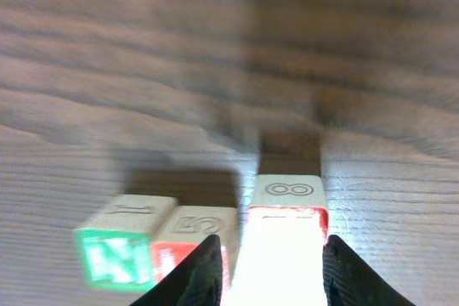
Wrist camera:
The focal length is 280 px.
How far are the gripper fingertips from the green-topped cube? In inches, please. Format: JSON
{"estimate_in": 2.5}
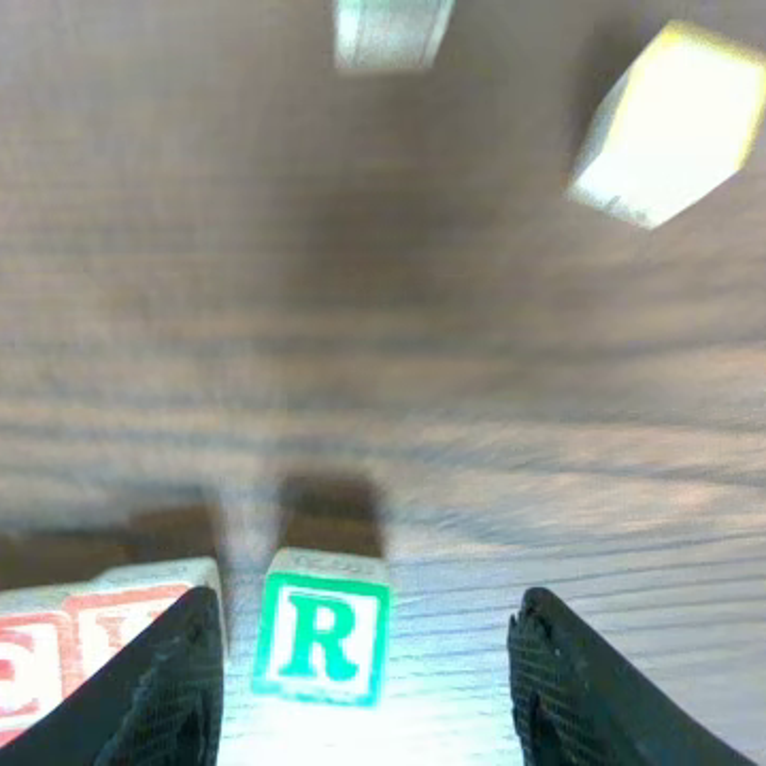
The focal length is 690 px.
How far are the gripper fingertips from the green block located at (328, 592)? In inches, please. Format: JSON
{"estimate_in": 2.6}
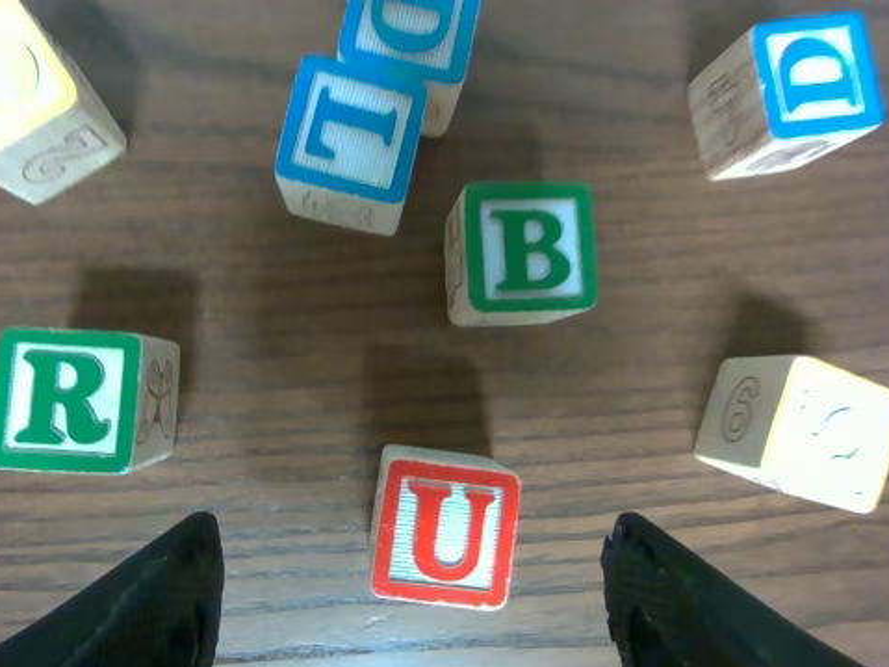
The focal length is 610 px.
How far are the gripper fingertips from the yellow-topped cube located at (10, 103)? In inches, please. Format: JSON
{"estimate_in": 4.9}
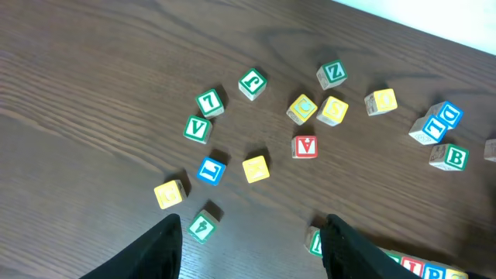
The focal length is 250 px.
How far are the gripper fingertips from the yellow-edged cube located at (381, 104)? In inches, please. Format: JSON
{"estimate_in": 13.1}
